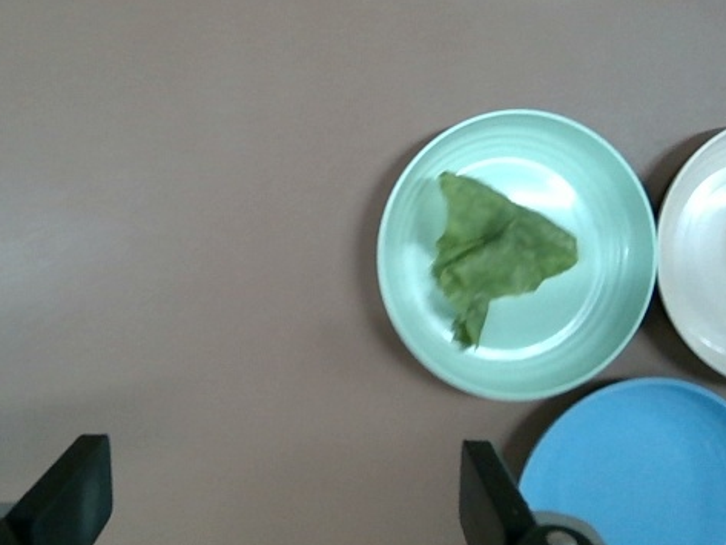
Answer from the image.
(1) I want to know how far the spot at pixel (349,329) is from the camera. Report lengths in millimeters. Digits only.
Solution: 423
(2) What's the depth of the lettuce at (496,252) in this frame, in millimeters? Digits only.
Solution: 409
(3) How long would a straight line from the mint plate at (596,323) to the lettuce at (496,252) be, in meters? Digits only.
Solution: 0.093
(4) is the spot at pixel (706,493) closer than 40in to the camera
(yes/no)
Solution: Yes
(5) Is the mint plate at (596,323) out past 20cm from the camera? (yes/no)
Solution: Yes
